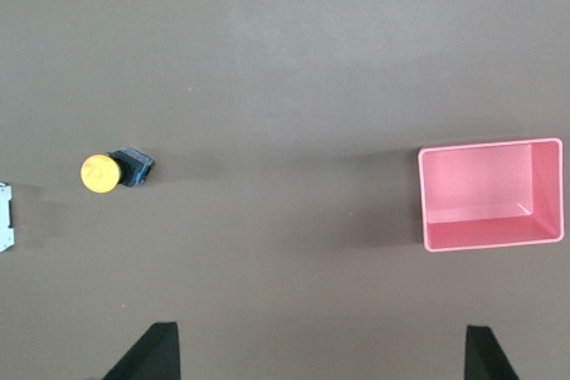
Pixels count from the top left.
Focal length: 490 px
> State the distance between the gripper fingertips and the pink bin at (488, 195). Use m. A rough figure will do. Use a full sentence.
Measured from the fingertips, the pink bin is 0.43 metres away.
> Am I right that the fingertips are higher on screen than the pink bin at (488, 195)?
No.
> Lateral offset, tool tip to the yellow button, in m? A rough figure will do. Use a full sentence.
The horizontal offset in the image from the tool tip to the yellow button is 0.25 metres to the left.
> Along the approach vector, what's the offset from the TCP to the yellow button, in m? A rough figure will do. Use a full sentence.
The remaining forward travel before the fingers are even with the yellow button is 0.33 metres.
